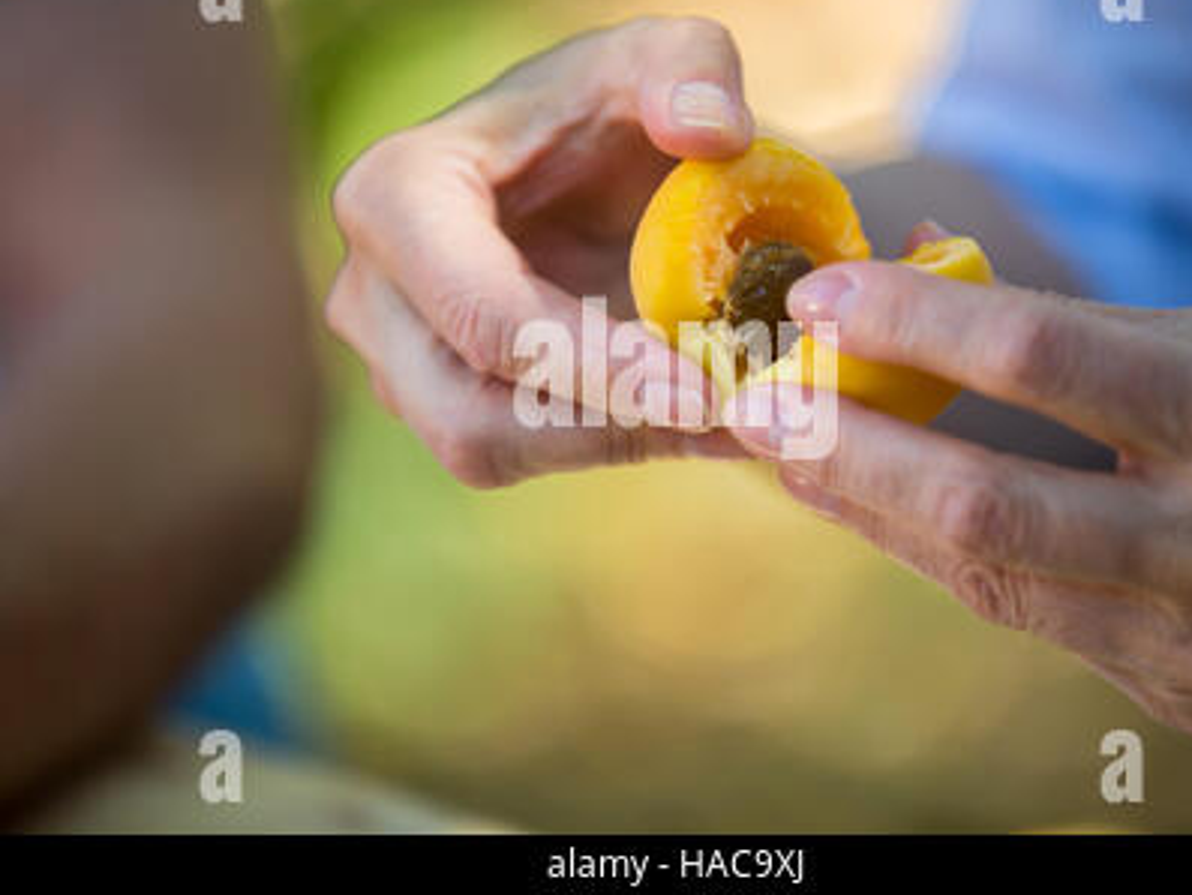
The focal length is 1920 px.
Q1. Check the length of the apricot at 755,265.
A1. I'd put the apricot at 755,265 at 58 millimeters.

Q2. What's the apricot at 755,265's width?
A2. Probably around 39 millimeters.

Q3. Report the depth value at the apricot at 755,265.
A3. The depth is 314 millimeters.

